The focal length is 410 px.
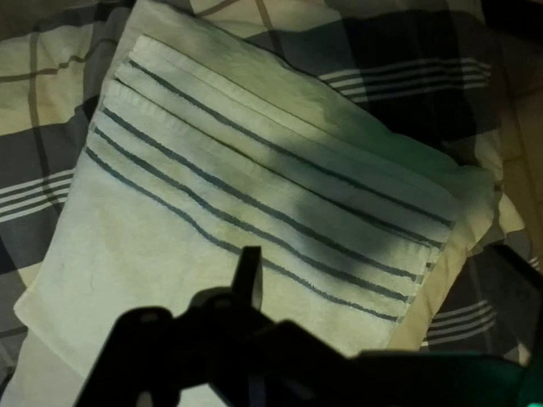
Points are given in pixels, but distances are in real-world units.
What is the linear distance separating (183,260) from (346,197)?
0.559 ft

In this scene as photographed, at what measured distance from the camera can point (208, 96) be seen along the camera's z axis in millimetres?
402

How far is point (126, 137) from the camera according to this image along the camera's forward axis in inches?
16.50

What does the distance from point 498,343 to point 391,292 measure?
0.225m

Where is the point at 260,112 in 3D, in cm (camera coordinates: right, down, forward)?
(-1.0, -8.7, 39.8)

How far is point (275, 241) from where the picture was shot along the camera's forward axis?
0.394 m

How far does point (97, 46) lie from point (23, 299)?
0.311 meters

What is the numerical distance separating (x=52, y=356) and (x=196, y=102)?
0.364m

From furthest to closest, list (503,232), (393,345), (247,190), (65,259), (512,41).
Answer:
(512,41)
(503,232)
(65,259)
(393,345)
(247,190)

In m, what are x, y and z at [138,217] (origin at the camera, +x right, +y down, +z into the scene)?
(-0.132, 0.014, 0.423)

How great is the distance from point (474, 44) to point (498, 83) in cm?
66.9

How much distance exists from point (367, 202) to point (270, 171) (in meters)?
0.098

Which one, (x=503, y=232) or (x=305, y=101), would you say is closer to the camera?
(x=305, y=101)

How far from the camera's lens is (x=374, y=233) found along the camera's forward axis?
391mm

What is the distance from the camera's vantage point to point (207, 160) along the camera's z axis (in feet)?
1.288

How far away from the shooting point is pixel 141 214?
422mm

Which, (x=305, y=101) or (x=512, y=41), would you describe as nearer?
(x=305, y=101)

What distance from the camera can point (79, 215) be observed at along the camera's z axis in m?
0.448

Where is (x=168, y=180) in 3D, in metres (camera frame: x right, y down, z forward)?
(-0.099, -0.022, 0.406)

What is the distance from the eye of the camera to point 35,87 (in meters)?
0.526

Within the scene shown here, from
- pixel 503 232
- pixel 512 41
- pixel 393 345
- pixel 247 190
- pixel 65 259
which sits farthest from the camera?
pixel 512 41

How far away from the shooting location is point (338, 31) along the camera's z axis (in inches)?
17.99
